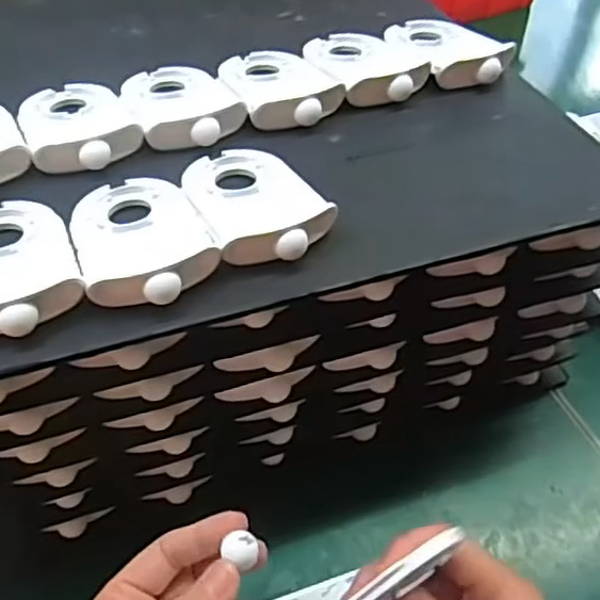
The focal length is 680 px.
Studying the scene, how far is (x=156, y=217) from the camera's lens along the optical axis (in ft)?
1.04

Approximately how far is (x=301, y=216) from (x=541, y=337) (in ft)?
0.65

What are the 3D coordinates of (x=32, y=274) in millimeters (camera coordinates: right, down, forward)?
(-113, -11, 281)

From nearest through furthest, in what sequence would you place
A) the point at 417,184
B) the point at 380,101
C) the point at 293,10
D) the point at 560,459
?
1. the point at 417,184
2. the point at 380,101
3. the point at 560,459
4. the point at 293,10

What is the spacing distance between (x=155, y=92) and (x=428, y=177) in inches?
6.52

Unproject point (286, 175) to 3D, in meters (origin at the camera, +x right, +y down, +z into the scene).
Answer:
(-0.008, -0.063, 0.343)

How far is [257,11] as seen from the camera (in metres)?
0.49

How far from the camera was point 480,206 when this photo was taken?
1.134 feet

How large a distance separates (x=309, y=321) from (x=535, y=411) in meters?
0.20

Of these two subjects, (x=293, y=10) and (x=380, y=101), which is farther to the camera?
(x=293, y=10)

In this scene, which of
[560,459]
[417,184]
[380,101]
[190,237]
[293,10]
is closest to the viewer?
[190,237]

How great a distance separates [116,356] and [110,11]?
0.30m

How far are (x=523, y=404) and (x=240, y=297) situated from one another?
0.26 metres

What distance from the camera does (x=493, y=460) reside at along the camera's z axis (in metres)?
0.44

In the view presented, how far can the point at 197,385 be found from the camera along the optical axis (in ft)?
1.06

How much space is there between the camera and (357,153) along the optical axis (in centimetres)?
37.3

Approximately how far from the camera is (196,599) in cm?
28.7

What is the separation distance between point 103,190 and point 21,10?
234mm

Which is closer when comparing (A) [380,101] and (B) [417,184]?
(B) [417,184]

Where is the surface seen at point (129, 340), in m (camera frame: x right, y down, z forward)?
(-0.071, 0.017, 0.279)

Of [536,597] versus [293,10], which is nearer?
[536,597]

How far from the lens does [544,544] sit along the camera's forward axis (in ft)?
1.32

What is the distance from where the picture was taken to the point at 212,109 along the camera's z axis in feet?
1.19
